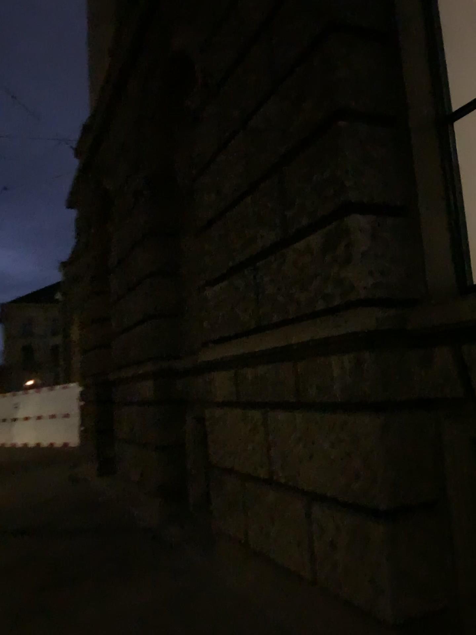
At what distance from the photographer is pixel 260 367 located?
355 cm

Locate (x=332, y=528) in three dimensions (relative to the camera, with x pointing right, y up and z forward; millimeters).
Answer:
(517, -1181, 2879)

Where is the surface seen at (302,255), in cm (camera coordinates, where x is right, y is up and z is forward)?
(39, 33, 316)

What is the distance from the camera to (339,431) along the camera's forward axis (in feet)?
9.23

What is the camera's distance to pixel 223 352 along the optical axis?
4.11 meters

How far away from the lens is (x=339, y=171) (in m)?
2.88

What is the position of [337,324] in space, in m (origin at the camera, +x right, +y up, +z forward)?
(0.55, -0.08, 2.89)

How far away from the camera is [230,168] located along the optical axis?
4059 mm

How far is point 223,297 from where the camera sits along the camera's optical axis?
4180 mm

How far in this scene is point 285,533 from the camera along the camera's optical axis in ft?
10.9

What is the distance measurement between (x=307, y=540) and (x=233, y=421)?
3.80 ft

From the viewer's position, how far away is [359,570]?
8.61 ft

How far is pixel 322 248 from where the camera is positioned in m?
3.00

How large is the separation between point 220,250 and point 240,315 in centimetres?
61

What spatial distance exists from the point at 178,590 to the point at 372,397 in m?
2.34

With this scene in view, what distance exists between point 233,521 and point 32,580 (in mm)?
1735
